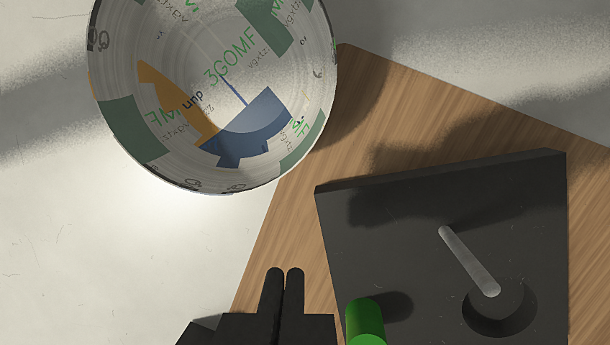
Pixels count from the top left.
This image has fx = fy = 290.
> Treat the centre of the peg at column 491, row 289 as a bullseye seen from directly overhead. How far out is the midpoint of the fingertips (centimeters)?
9.6
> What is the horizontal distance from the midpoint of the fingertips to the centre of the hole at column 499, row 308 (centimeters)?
14.7
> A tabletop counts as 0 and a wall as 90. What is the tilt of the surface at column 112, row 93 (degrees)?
79
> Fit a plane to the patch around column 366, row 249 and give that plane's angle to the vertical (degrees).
90
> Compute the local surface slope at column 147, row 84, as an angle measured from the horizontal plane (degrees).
53
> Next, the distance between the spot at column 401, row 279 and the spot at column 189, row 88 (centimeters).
20.0
